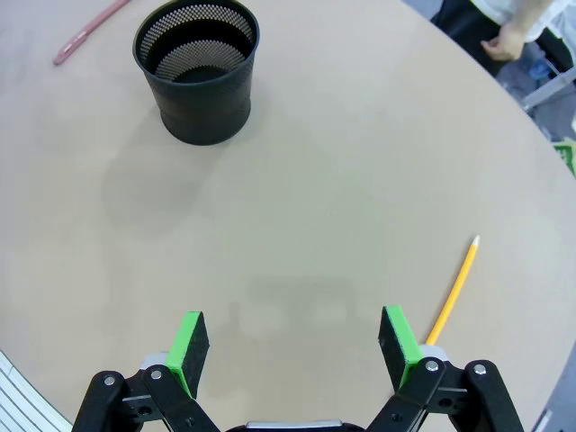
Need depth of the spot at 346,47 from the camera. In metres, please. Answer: The camera is 0.309 m from the spot at 346,47.
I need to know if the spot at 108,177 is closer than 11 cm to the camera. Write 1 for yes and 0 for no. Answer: 0
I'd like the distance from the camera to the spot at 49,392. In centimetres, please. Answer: Roughly 21.6 cm from the viewpoint.
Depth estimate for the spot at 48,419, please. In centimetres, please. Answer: I'd estimate 21.1 cm.
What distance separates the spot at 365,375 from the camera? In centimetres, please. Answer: Roughly 26.4 cm.
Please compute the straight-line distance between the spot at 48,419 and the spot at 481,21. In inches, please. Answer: I'd say 40.1 in.
